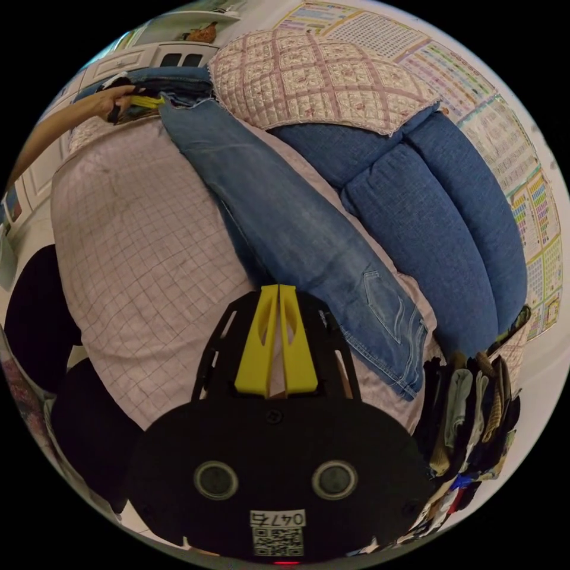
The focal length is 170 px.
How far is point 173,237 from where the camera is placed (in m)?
0.234

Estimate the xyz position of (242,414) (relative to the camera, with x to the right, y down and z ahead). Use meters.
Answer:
(-0.015, 0.042, 0.045)

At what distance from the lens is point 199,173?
30.8cm

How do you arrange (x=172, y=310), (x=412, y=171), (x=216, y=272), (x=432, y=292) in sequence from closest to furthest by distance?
1. (x=172, y=310)
2. (x=216, y=272)
3. (x=412, y=171)
4. (x=432, y=292)

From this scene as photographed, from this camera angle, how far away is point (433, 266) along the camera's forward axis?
48.9cm

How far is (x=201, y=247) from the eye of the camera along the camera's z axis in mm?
250

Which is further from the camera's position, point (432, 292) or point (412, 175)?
point (432, 292)

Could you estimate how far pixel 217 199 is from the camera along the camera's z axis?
0.297 meters

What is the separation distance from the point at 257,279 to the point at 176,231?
0.546ft

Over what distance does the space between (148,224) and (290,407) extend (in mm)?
334

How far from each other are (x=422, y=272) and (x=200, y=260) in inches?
28.23

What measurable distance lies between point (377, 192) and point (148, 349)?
73.5 cm

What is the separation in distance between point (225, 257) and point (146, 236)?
0.481 ft

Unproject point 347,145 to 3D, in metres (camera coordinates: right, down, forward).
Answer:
(0.223, -0.529, 0.462)

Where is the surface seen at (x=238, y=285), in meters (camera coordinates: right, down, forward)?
(-0.075, -0.005, 0.252)

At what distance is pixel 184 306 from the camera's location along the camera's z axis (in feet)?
0.687

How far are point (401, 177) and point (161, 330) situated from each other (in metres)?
0.768

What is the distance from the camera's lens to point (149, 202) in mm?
230

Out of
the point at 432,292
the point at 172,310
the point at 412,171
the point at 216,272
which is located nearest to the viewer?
the point at 172,310

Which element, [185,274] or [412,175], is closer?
[185,274]

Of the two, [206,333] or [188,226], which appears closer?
[206,333]

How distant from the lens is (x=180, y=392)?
166 mm

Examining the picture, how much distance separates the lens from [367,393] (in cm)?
31.1
